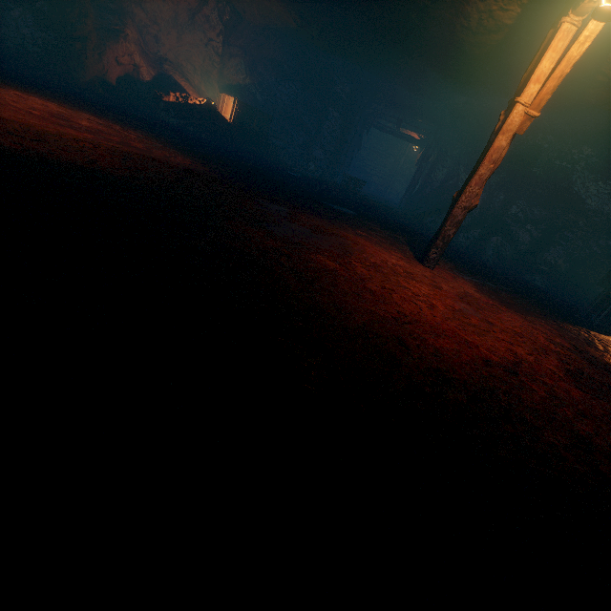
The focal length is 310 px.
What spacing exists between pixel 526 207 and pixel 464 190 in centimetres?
889

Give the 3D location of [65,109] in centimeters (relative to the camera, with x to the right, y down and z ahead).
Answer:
(-465, -380, 591)

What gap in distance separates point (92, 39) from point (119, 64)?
4.38ft

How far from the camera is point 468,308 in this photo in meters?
4.38

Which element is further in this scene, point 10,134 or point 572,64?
point 572,64

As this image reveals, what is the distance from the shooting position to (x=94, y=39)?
1035cm

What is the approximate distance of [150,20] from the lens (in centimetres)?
1228

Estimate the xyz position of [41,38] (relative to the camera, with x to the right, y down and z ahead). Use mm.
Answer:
(-8438, -8530, 9766)

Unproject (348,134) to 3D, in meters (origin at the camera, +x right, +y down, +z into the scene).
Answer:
(2.34, -9.23, 16.45)

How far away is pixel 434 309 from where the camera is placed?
12.1ft

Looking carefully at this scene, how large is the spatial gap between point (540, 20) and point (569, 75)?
1782mm

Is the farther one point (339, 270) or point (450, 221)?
point (450, 221)

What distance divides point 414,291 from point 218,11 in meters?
15.7

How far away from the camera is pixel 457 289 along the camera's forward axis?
5.26 metres

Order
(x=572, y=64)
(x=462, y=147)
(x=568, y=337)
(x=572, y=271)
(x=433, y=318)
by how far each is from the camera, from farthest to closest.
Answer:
(x=462, y=147)
(x=572, y=271)
(x=568, y=337)
(x=572, y=64)
(x=433, y=318)

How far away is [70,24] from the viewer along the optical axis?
9.77m

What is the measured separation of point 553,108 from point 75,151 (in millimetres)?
11478

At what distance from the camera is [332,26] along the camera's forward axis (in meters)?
10.6

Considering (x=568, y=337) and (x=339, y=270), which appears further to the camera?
(x=568, y=337)

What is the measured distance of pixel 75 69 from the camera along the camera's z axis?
10.2 m

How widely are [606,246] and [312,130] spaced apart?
46.4ft

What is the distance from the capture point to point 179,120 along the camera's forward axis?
1181 centimetres

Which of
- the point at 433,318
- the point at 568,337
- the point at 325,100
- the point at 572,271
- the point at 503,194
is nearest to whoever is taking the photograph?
the point at 433,318
